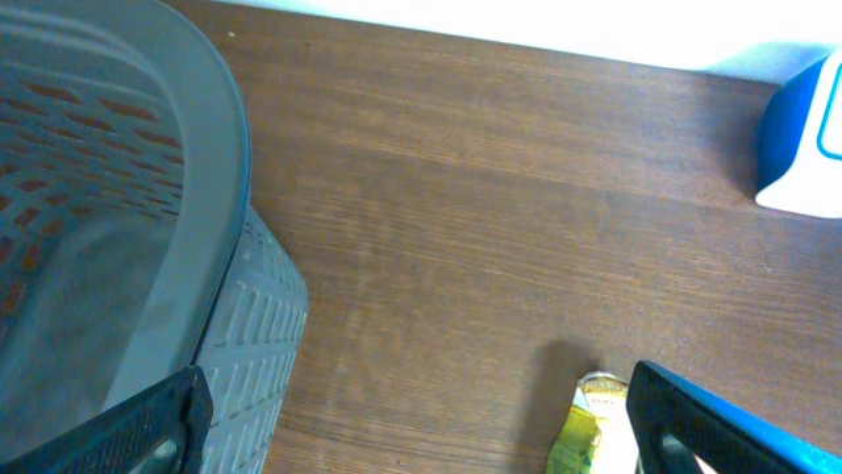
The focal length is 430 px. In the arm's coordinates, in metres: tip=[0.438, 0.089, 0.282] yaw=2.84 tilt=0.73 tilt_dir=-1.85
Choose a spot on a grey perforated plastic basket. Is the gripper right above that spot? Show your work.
Grey perforated plastic basket: at (179, 311)
Spot straight below the gripper: (426, 366)
Error right in the picture ≈ -0.069 m
Error up in the picture ≈ 0.018 m
Picture right, in the arm's axes = (cos(yaw), sin(yaw)) = (cos(2.84), sin(2.84)) = (-0.955, 0.297)
Picture up, in the arm's axes = (-sin(yaw), cos(yaw)) = (-0.297, -0.955)
Move = error right × picture right + error up × picture up = -0.069 × (-0.955, 0.297) + 0.018 × (-0.297, -0.955) = (0.061, -0.038) m
New position = tip + move = (0.438, 0.089) + (0.061, -0.038) = (0.499, 0.051) m
Distance to move = √(0.061² + (-0.038)²) = 0.072 m
Lined up (within 0.02 m)? 0.072 ≥ 0.02, so no
